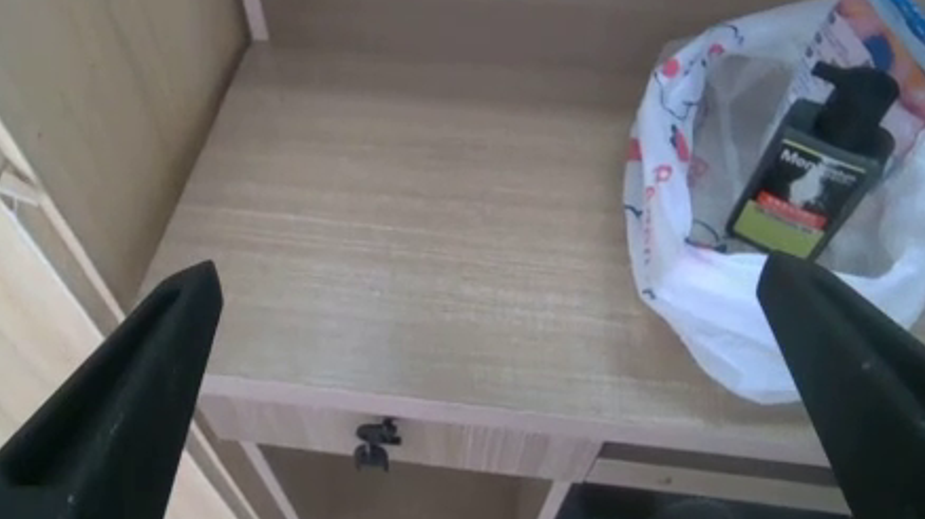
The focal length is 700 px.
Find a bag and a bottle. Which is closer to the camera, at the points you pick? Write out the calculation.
Bag: at (710, 114), depth ≈ 55.8 cm
Bottle: at (824, 161), depth ≈ 41.6 cm
Depths: 41.6 < 55.8
Answer: bottle
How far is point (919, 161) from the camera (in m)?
0.49
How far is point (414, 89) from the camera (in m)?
0.58
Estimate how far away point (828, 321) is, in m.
0.11
